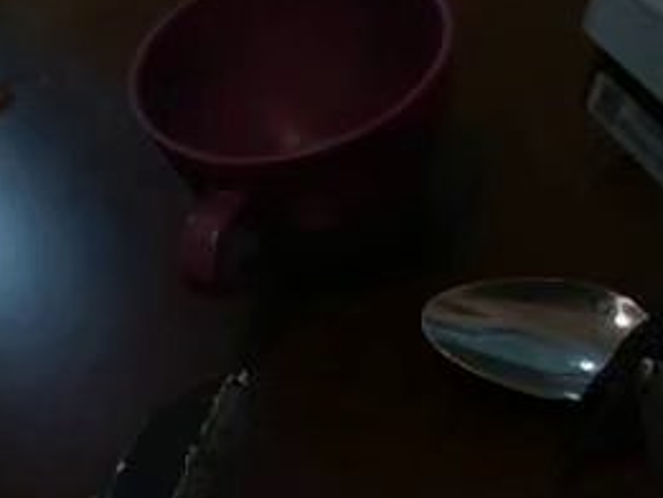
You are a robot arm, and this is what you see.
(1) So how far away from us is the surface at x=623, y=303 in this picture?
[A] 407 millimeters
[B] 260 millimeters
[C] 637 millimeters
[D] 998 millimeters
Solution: [B] 260 millimeters
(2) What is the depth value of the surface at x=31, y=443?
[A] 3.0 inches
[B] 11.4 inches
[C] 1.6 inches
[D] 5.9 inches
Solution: [B] 11.4 inches
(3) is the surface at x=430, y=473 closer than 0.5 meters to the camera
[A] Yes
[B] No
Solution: [A] Yes
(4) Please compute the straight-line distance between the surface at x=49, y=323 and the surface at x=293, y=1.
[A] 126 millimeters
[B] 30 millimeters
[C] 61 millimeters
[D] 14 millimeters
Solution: [A] 126 millimeters
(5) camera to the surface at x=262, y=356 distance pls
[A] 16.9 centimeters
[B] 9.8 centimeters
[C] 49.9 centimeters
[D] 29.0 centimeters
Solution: [D] 29.0 centimeters
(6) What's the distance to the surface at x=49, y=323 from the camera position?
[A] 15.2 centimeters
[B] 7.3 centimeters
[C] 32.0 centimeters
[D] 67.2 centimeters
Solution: [C] 32.0 centimeters
